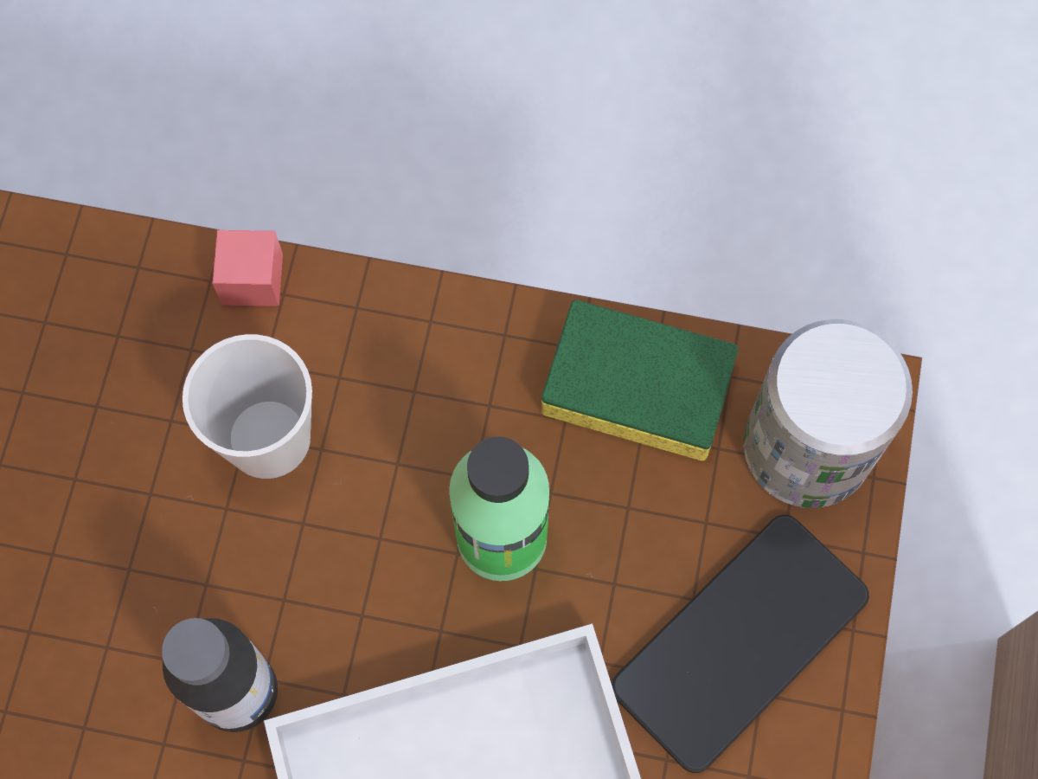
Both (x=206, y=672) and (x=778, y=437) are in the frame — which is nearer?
(x=206, y=672)

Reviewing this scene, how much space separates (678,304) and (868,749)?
0.88 meters

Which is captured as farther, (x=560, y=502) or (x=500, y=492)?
(x=560, y=502)

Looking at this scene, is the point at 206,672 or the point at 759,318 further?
the point at 759,318

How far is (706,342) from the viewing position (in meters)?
0.94

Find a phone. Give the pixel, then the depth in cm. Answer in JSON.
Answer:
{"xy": [740, 643], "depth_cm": 89.9}

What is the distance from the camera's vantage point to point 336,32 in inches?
72.12

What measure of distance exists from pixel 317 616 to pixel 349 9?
3.552 ft

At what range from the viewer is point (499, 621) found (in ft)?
2.99

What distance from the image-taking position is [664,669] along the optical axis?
0.90m

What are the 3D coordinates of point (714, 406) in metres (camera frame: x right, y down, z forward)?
(0.110, 0.009, 0.923)

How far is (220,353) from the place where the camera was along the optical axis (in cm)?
89.0

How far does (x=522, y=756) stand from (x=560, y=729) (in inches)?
1.00

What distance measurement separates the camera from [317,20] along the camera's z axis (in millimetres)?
1837

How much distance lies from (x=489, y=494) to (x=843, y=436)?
0.18m

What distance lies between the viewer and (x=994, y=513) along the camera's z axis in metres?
1.65

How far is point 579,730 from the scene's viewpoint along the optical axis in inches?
35.02

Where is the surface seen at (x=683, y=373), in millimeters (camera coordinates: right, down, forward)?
(93, -9, 930)

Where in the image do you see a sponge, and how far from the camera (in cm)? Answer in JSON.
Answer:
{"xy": [638, 379], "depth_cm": 92.9}
